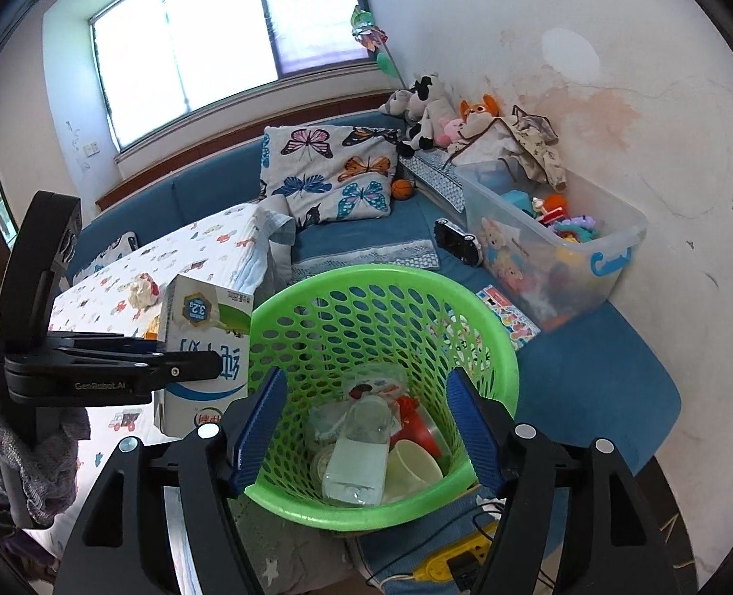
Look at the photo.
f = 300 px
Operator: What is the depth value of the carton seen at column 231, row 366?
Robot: ~18 cm
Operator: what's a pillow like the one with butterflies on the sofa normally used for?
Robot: it's for resting your head or back on.
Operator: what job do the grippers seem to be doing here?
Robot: they seem to be gathering household items into a basket.
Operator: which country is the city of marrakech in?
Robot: morocco
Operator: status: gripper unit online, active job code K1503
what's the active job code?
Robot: K1503
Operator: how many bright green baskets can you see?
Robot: just one
